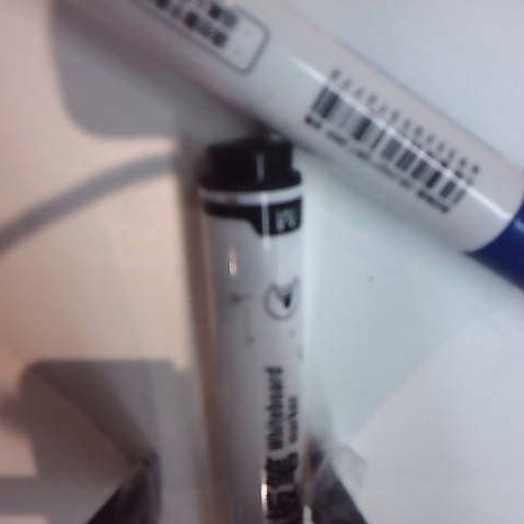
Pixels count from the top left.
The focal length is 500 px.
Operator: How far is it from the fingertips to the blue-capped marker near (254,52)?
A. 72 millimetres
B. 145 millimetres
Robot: A.
